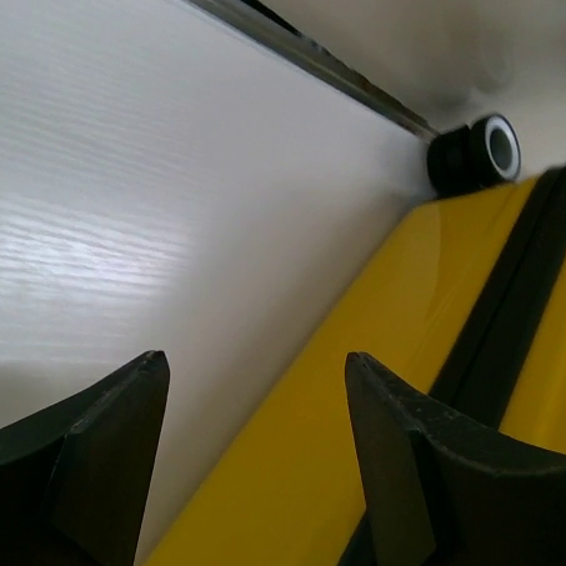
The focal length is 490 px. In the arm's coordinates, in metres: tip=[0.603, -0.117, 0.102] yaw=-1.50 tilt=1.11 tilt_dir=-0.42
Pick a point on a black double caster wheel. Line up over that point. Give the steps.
Black double caster wheel: at (471, 159)
Spot straight below the gripper: (125, 348)
Gap right in the image ≈ 0.249 m
Gap up in the image ≈ 0.127 m
Image right, in the arm's axes = (cos(yaw), sin(yaw)) = (cos(-1.50), sin(-1.50)) = (0.071, -0.997)
Image up, in the arm's axes = (-sin(yaw), cos(yaw)) = (0.997, 0.071)
Move = gap right × image right + gap up × image up = 0.249 × (0.071, -0.997) + 0.127 × (0.997, 0.071) = (0.144, -0.239) m
New position = tip + move = (0.603, -0.117) + (0.144, -0.239) = (0.747, -0.356) m
Distance to move = √(0.144² + (-0.239)²) = 0.279 m
Lined up already (within 0.02 m)? 0.279 ≥ 0.02, so no
